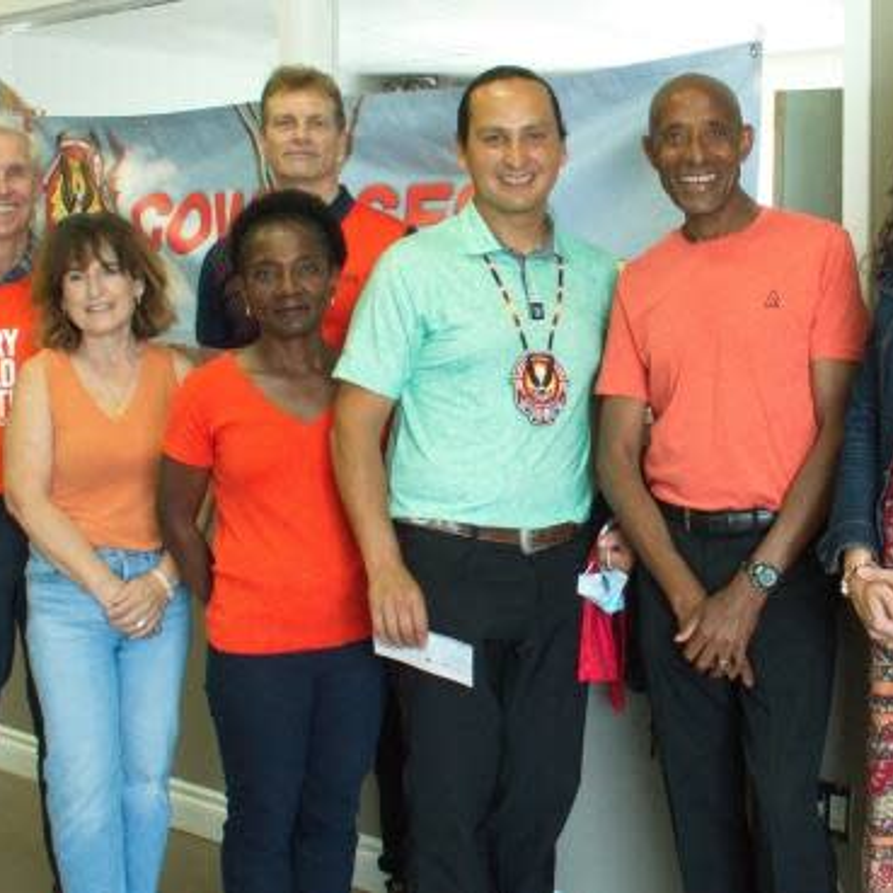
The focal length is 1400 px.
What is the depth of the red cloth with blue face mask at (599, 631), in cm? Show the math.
Endpoints: (613, 567), (613, 707)
True size ≈ 23.8 cm
Size in the image = 707 − 567 = 140 px
Depth = focal length × true size ÷ size in the image = 1400 × 23.8 ÷ 140 = 238.0 cm
